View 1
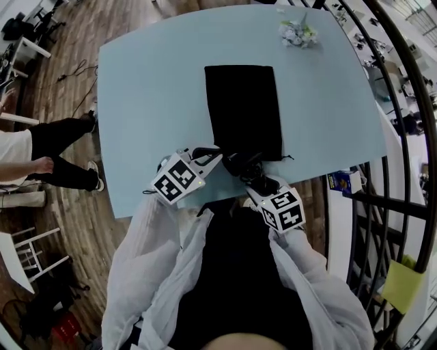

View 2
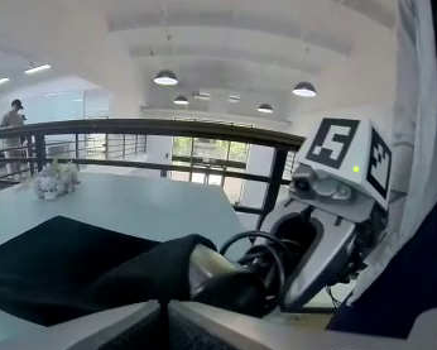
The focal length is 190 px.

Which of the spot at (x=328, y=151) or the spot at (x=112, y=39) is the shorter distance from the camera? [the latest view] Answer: the spot at (x=328, y=151)
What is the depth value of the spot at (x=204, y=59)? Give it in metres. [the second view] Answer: ~5.36 metres
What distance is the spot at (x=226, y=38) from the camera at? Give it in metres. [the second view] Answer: ~4.38 metres
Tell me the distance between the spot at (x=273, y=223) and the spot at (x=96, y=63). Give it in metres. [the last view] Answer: ~4.85 metres
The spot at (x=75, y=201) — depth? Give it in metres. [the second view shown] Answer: ~0.42 metres
